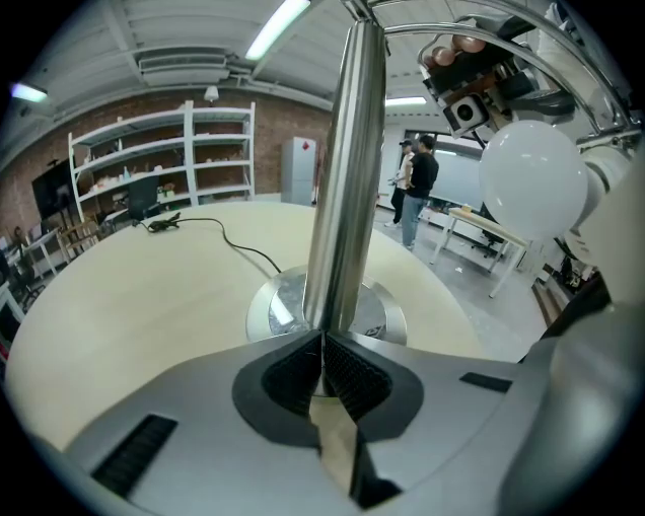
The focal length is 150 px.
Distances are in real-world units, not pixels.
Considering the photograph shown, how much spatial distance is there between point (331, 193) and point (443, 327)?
0.629ft

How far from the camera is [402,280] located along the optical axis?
0.218 metres

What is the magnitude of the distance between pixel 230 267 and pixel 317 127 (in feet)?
13.784

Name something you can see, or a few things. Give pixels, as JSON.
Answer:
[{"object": "white bulb", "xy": [531, 179]}]

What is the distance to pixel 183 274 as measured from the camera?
0.599ft

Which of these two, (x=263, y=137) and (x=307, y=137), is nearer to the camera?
(x=263, y=137)

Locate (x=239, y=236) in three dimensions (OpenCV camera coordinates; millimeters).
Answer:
(-180, -46, 308)

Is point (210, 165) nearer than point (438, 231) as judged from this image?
Yes

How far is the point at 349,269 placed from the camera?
9.6 centimetres

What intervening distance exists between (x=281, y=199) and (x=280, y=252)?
351.6 cm

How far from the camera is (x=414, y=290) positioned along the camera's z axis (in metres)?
0.199

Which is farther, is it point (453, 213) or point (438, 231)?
point (438, 231)

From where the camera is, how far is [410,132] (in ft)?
10.855

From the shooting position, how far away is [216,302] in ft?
0.494

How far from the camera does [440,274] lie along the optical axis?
5.225 ft

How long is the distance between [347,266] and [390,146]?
538.5cm

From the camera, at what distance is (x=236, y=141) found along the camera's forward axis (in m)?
2.072

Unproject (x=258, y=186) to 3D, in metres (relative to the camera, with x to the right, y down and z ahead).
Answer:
(-1.371, -1.533, 2.935)
